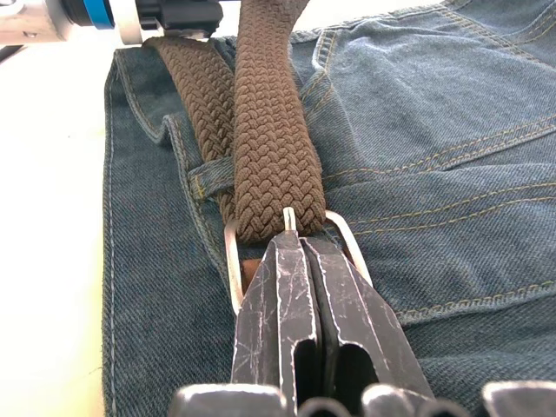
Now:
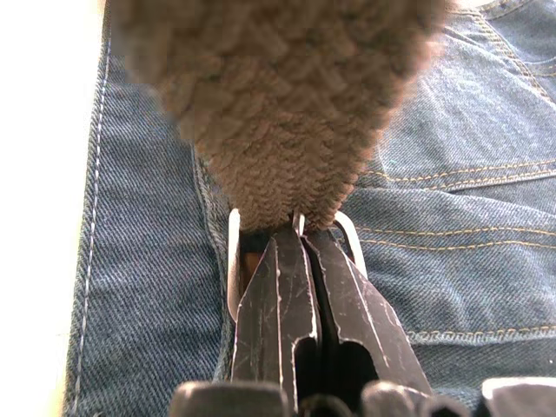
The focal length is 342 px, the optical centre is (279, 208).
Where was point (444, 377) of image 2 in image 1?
[470, 346]
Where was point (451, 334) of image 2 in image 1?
[466, 302]
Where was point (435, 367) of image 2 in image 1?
[458, 337]
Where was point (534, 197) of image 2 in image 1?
[541, 154]
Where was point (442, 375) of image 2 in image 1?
[468, 345]
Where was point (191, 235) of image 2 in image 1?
[196, 261]
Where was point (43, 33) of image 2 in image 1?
[60, 130]
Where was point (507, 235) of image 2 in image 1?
[510, 196]
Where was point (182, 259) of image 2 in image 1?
[190, 283]
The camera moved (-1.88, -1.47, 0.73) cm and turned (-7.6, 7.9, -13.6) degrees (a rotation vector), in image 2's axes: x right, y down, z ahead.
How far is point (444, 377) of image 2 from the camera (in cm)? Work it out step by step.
In image 1: (470, 346)
Lens distortion: small
Without the rotation = (470, 346) rotated by (7.6, -7.9, 13.6) degrees = (377, 321)
Parallax in x = 377 − 444 = -67 px
Pixels from centre = 377 − 279 = 98 px
Depth = (focal length × move right − pixels from centre × move ahead) ÷ parallax = (342 × (-1.88) − 98 × 0.73) ÷ (-67) = (-642.96 − 71.54) ÷ (-67) = -714.5 ÷ (-67) = 10.7 cm
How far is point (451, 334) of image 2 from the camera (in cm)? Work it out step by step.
In image 1: (466, 302)
Lens distortion: small
Without the rotation = (466, 302) rotated by (7.6, -7.9, 13.6) degrees = (385, 283)
Parallax in x = 385 − 451 = -66 px
Pixels from centre = 385 − 279 = 106 px
Depth = (focal length × move right − pixels from centre × move ahead) ÷ parallax = (342 × (-1.88) − 106 × 0.73) ÷ (-66) = (-642.96 − 77.38) ÷ (-66) = -720.34 ÷ (-66) = 10.9 cm
